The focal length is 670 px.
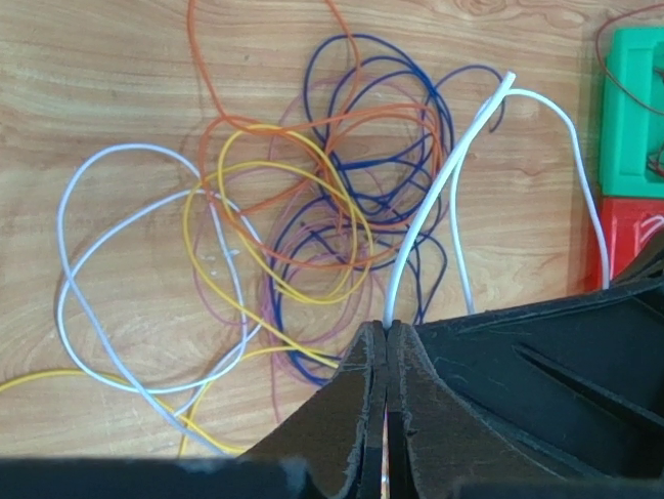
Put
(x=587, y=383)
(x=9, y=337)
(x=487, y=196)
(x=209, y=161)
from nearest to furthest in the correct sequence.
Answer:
1. (x=587, y=383)
2. (x=9, y=337)
3. (x=209, y=161)
4. (x=487, y=196)

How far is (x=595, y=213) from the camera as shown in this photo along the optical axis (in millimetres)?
497

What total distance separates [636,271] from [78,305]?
24.0 cm

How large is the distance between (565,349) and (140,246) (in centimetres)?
21.6

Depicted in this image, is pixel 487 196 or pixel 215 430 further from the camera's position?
pixel 487 196

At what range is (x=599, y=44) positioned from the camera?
49.3 centimetres

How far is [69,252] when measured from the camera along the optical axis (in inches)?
12.22

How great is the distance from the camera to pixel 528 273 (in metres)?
0.472

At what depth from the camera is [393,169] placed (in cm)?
40.1

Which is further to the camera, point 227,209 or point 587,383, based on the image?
point 227,209

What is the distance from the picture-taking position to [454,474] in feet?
0.229

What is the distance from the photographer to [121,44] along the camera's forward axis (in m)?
0.315

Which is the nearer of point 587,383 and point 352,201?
point 587,383

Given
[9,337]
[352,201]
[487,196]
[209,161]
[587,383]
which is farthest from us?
[487,196]

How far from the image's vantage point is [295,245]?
36.9cm

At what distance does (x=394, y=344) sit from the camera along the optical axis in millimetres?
127

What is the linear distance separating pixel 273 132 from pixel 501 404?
22.1cm

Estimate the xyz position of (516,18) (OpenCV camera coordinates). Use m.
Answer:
(0.126, -0.158, 0.446)

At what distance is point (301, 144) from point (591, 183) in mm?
257

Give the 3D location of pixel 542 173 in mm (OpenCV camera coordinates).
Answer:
(154, -55, 472)

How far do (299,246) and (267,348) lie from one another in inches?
2.29

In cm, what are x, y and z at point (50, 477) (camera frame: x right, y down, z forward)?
(-1.4, 1.1, 3.4)

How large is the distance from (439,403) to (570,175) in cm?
43.4
